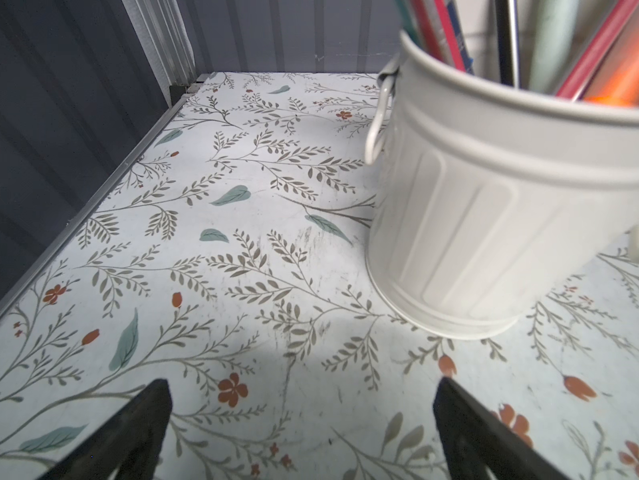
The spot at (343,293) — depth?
16.0 centimeters.
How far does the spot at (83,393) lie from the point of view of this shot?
12.9 centimeters.
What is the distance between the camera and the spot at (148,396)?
8.2 centimeters.
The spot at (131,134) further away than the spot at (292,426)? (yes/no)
Yes.
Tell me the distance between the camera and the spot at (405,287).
14.2 centimeters.
